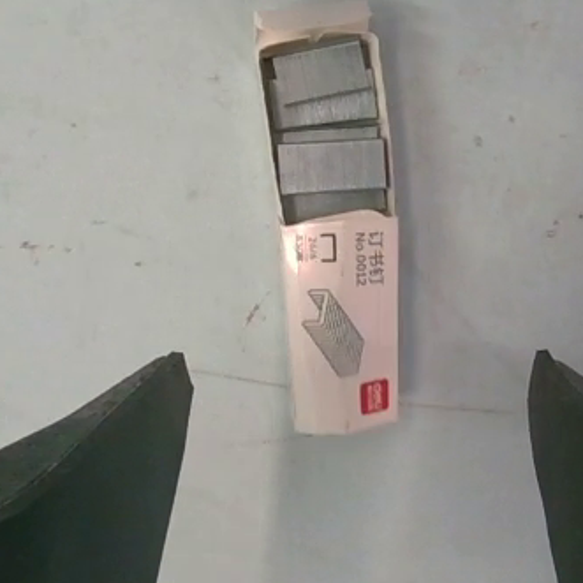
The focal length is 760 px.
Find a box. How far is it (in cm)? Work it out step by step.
Pixel: (339, 249)
Endpoints: (314, 5), (359, 431)
Span in the image = √((359 − 314)² + (431 − 5)²) = 428 px
True span ≈ 10.6 cm
Depth = focal length × true span ÷ span in the image = 760 × 10.6 ÷ 428 = 18.8 cm
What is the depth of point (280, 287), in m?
0.206
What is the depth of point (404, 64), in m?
0.197
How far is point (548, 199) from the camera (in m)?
0.211
